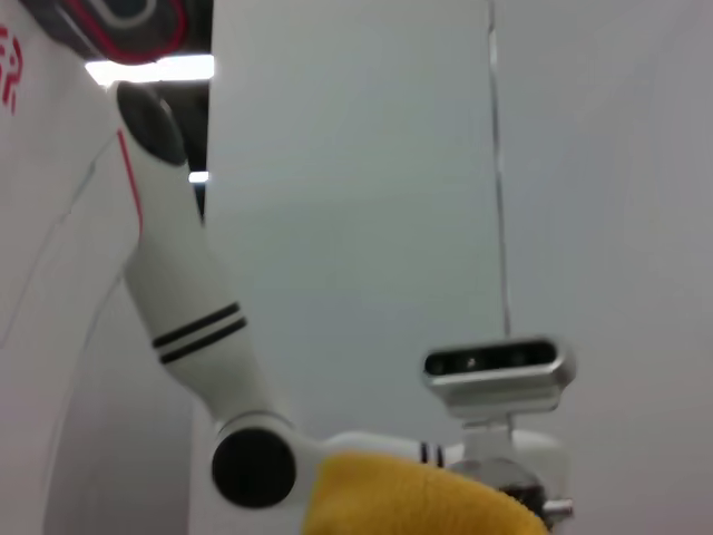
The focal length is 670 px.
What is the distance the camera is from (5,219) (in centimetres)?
27.7

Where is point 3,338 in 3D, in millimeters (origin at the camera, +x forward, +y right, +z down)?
(285, -151, 29)

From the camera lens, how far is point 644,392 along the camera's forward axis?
756mm

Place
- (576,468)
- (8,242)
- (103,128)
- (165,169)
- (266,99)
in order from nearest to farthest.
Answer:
(8,242) < (103,128) < (165,169) < (576,468) < (266,99)

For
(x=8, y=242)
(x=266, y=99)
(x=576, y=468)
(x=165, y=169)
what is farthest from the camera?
(x=266, y=99)

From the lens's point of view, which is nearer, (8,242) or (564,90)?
(8,242)

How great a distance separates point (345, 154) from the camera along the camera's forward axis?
0.87 m

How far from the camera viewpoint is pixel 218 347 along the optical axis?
1.564 ft

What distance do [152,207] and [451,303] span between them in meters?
0.45

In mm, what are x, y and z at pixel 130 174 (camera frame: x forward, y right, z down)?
(392, -135, -55)

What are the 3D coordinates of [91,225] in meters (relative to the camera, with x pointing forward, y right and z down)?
(0.350, -0.140, -0.022)

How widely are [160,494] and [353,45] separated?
88.6cm

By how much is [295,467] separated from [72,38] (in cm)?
30.6

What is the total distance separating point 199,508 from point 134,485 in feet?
1.75

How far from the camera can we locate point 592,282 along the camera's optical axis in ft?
2.60

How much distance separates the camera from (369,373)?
80.7 centimetres

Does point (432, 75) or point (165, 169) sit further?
point (432, 75)

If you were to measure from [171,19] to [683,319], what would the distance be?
659mm

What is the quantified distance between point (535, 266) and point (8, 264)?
63.1 centimetres

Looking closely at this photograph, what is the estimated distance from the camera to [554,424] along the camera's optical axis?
0.77 meters

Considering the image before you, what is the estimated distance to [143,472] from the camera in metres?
1.28

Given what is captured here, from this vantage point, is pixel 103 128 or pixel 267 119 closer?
pixel 103 128

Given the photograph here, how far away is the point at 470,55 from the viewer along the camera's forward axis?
87.5cm
